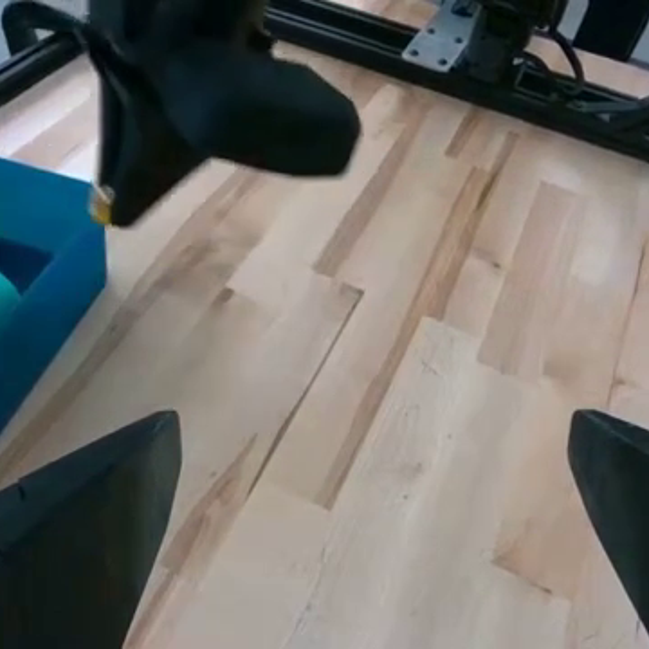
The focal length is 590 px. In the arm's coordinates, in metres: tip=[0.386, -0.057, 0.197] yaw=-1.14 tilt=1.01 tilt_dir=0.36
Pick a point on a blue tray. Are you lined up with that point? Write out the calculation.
Blue tray: at (54, 217)
Spot straight below the gripper: (299, 640)
Error right in the image ~ -0.168 m
Error up in the image ~ 0.237 m
Image right, in the arm's axes = (cos(yaw), sin(yaw)) = (cos(-1.14), sin(-1.14)) = (0.418, -0.909)
Image up, in the arm's axes = (-sin(yaw), cos(yaw)) = (0.909, 0.418)
Move = error right * image right + error up * image up = -0.168 * (0.418, -0.909) + 0.237 * (0.909, 0.418) = (0.145, 0.252) m
Goal = tip + move = (0.386, -0.057) + (0.145, 0.252) = (0.531, 0.195) m
Length of the move = sqrt(0.145**2 + 0.252**2) = 0.291 m
Lined up (within 0.02 m)? 0.291 >= 0.02, so no
